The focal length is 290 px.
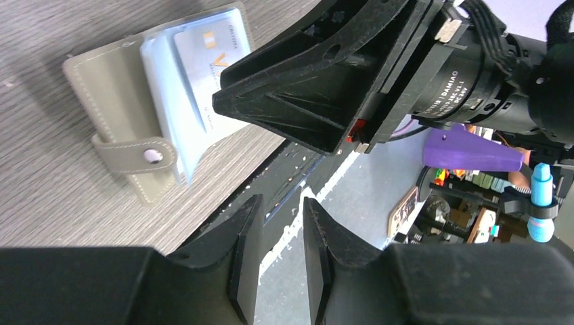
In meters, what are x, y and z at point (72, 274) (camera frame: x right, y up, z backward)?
(-0.024, -0.012, -0.032)

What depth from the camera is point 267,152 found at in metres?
0.326

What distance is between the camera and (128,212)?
228 mm

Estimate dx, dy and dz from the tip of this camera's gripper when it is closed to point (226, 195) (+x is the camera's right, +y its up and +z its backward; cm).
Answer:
(-5.9, -1.4, -15.0)

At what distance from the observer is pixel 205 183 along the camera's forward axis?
0.276 m

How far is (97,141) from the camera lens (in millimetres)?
169

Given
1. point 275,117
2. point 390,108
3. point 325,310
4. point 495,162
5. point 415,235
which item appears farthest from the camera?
point 415,235

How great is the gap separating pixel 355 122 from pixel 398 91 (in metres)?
0.027

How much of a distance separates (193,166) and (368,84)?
5.98 inches

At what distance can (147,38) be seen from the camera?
0.619ft

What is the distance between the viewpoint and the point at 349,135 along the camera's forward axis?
7.04 inches

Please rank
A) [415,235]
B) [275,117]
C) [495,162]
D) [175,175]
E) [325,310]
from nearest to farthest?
[325,310], [275,117], [175,175], [495,162], [415,235]

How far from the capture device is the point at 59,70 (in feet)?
0.566

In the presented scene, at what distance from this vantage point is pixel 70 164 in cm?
19.0

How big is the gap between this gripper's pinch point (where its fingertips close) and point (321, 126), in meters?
0.057

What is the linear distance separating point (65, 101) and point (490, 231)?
3.318 metres

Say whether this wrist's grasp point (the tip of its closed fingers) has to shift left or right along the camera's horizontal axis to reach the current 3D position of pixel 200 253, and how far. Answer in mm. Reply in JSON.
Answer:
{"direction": "left", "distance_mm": 19}

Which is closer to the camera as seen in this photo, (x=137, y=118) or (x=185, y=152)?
(x=137, y=118)

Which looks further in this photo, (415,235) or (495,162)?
(415,235)

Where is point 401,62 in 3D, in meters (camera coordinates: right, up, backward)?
(0.053, 0.046, -0.134)

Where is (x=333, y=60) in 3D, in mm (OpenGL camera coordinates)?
(22, 49, -138)

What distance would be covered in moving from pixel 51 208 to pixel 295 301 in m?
0.375

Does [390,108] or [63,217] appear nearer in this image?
[390,108]

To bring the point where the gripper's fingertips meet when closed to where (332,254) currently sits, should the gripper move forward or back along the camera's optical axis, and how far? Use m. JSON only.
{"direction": "back", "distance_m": 0.077}

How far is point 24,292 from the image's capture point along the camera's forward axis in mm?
31

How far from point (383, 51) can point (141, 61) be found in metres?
0.148

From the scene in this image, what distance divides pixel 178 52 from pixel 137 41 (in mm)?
29
